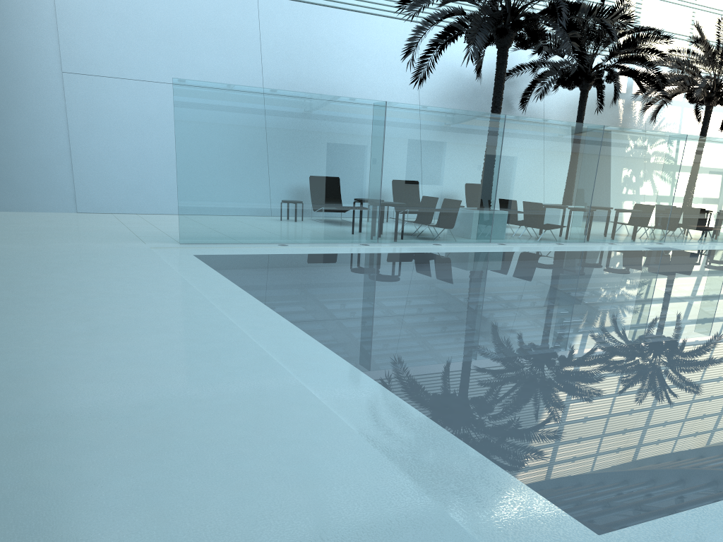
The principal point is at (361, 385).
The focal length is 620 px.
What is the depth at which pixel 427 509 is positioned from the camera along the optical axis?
2797mm

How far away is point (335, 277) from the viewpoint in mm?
8719

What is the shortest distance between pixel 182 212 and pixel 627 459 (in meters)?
9.19

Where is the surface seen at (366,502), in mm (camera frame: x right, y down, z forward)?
(21, 539, 2826)

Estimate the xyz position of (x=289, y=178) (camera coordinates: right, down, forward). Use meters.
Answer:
(-1.33, -3.80, 11.31)

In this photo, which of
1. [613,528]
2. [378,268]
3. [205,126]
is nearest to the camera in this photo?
[613,528]

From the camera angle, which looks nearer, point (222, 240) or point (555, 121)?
point (222, 240)

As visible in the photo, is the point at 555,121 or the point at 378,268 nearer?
the point at 378,268

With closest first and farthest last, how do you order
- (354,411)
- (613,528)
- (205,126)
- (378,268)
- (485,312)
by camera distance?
(613,528) → (354,411) → (485,312) → (378,268) → (205,126)

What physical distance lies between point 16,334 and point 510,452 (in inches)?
160

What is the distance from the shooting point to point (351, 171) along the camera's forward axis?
11.8 m

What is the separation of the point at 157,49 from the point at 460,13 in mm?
7738

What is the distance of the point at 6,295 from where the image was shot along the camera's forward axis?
6383 millimetres

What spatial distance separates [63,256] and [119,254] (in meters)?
0.80

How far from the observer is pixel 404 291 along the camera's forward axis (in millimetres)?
7991

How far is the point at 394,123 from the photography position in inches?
467

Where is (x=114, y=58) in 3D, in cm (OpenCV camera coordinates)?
(-611, -809, 1523)

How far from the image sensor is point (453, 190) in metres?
12.9

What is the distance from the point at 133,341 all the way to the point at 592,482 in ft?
12.1

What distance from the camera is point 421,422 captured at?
3864 millimetres

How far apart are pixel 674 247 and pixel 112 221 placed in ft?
44.4

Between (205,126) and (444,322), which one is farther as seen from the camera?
(205,126)

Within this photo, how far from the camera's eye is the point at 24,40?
1438cm
